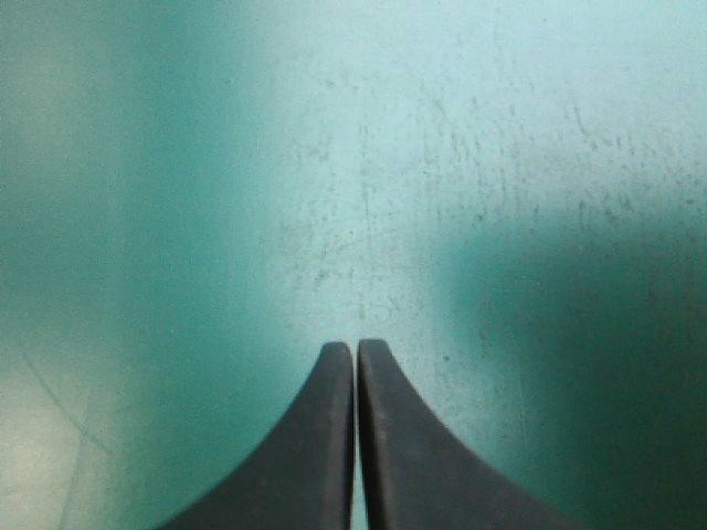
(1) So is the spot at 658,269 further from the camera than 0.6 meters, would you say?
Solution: no
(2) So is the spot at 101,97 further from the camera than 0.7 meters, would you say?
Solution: no
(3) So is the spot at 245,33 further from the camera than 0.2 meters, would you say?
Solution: yes
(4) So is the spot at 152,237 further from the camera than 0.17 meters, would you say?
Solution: yes
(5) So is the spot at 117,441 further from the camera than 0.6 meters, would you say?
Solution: no
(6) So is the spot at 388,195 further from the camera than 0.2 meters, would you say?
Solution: yes
